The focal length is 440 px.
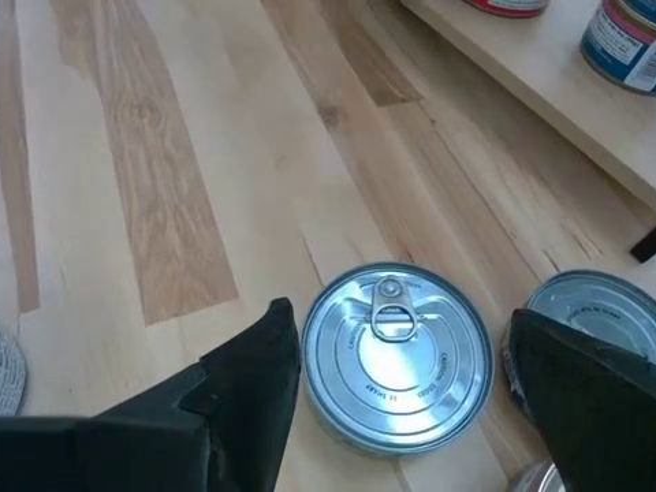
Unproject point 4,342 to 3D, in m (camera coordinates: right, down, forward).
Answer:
(-0.133, 0.040, 0.195)

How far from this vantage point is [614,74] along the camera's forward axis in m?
0.281

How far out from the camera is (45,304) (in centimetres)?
22.7

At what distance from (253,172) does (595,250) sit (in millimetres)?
221

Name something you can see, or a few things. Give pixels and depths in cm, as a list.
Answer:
- shelf (569, 130): 26.5 cm

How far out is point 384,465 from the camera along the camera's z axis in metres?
0.194

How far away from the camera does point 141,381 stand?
20.9cm

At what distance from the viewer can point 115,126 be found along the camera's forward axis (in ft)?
0.962

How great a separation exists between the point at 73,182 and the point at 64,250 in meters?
0.047

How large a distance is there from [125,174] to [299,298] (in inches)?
5.17

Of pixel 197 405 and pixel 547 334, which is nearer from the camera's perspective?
pixel 197 405

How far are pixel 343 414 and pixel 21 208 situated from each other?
20.8 centimetres

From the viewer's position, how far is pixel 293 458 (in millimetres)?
194

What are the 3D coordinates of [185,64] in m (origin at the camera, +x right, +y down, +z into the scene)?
(-0.102, -0.131, 0.331)

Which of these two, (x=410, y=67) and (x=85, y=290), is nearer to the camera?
(x=85, y=290)

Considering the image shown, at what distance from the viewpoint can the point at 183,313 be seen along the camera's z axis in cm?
22.8

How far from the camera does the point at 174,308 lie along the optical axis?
229mm

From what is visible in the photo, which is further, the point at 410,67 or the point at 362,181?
the point at 410,67
